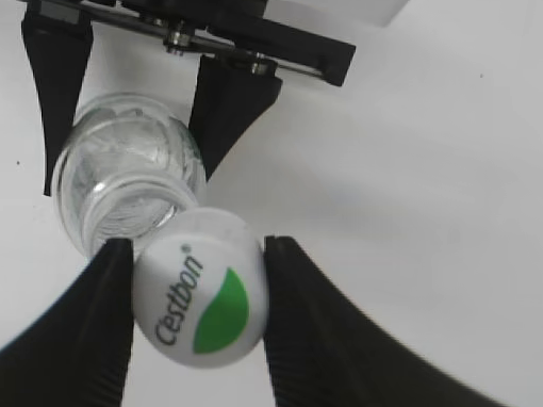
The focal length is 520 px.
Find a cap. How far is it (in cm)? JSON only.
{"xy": [198, 287], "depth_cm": 11.0}
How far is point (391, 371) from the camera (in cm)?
7.0
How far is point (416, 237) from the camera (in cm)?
34.7
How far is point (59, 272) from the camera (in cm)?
30.3
